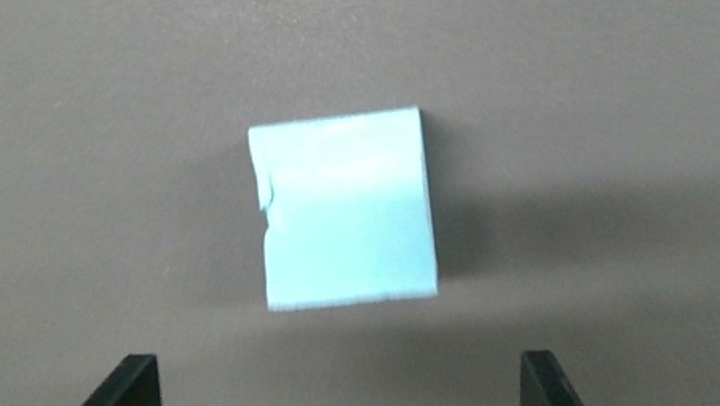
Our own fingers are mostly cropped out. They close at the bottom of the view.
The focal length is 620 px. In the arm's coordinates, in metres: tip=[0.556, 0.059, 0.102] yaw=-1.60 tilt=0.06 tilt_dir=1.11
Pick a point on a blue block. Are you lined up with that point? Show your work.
Blue block: at (339, 179)
Going straight down, the gripper lands at: (370, 288)
Gap right in the picture ≈ -0.006 m
Gap up in the picture ≈ 0.052 m
Picture right, in the arm's axes = (cos(yaw), sin(yaw)) = (cos(-1.60), sin(-1.60)) = (-0.029, -1.000)
Picture up, in the arm's axes = (-sin(yaw), cos(yaw)) = (1.000, -0.029)
Move = gap right * picture right + gap up * picture up = -0.006 * (-0.029, -1.000) + 0.052 * (1.000, -0.029) = (0.052, 0.004) m
New position = tip + move = (0.556, 0.059) + (0.052, 0.004) = (0.608, 0.063) m
Distance to move = sqrt(0.052^2 + 0.004^2) = 0.052 m
Lined up (within 0.02 m)? 0.052 >= 0.02, so no
